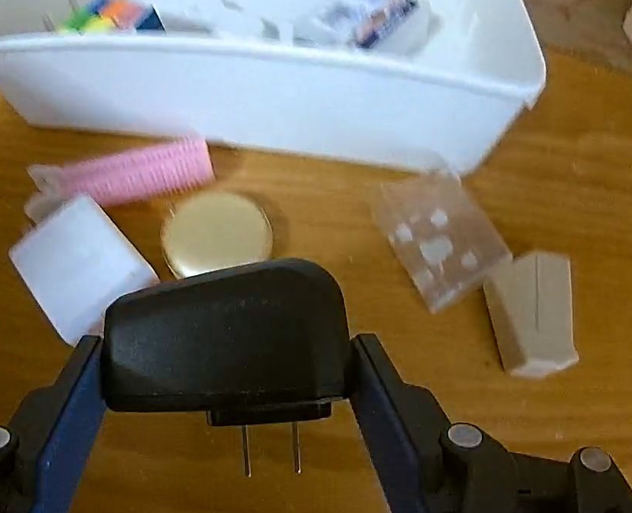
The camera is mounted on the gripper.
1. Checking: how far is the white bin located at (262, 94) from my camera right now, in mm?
Roughly 213 mm.
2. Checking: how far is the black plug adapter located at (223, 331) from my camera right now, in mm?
Roughly 102 mm.
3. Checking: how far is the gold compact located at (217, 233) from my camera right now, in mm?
Roughly 224 mm.
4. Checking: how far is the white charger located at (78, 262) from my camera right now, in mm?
Roughly 196 mm.
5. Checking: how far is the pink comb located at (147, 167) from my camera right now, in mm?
Roughly 229 mm.
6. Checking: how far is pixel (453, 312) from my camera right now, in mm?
Roughly 232 mm.
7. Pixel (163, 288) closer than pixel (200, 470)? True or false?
True.
